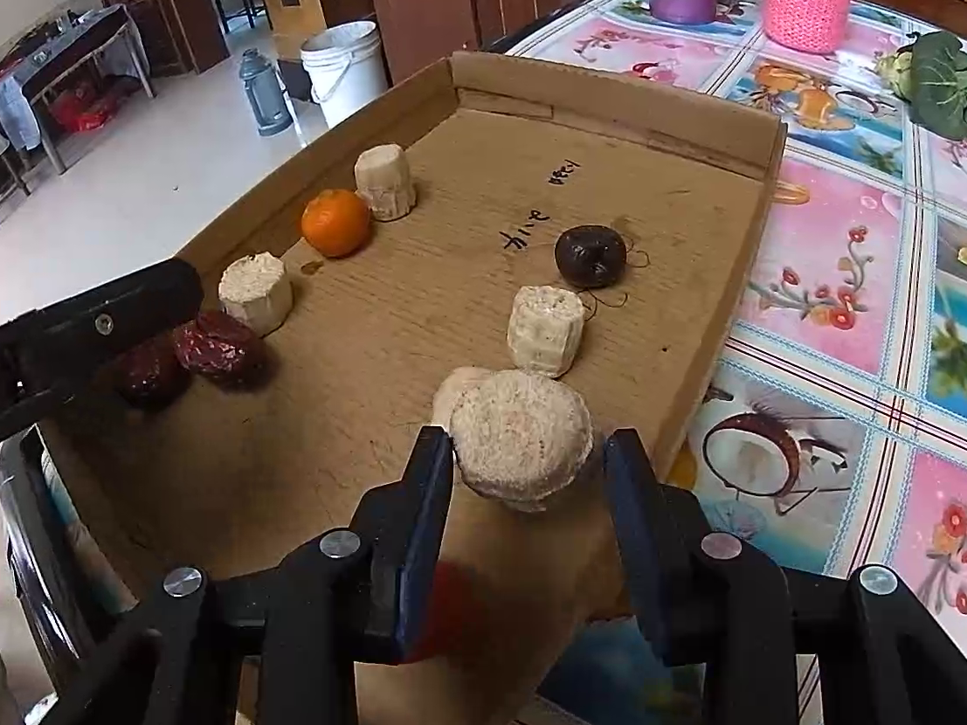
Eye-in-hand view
| the patterned tablecloth at x=838, y=242 observed depth (mm) | 219 |
| the beige cake at x=521, y=431 grip opening (mm) | 33 |
| the date at x=217, y=348 or the beige cake at x=521, y=431 in front | beige cake |
